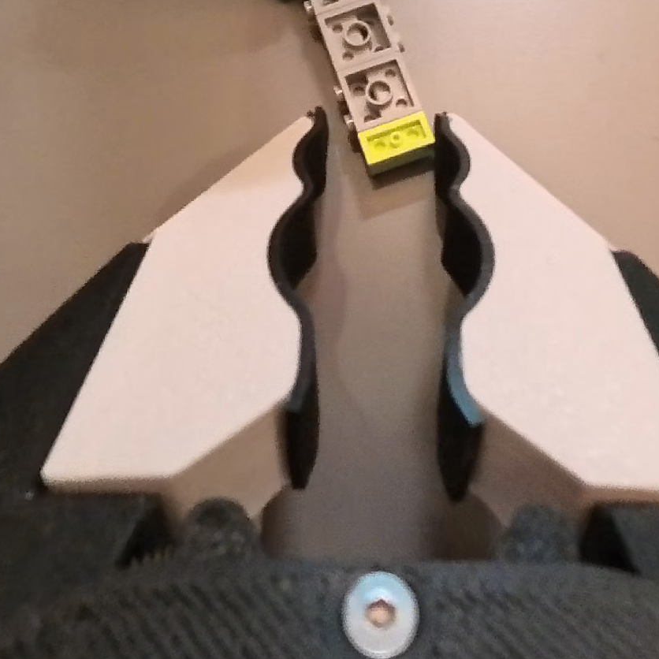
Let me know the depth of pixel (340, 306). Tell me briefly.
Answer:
That's 150 mm.
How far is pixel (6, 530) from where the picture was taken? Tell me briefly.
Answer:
68 mm, roughly.
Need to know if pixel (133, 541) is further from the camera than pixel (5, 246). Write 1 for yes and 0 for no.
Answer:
0
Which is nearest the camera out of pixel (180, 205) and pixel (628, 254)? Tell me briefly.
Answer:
Pixel (628, 254), by the look of it.
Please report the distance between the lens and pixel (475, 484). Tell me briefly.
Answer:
Close to 82 mm.
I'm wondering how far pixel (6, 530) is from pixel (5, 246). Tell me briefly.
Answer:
~112 mm
